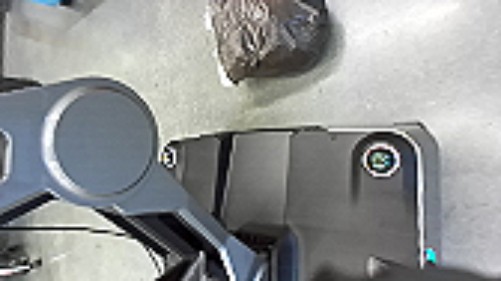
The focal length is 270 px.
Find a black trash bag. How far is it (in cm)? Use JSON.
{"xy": [272, 31], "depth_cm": 68.8}
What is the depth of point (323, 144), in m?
0.500
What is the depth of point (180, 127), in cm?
114.4
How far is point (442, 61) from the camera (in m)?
0.628
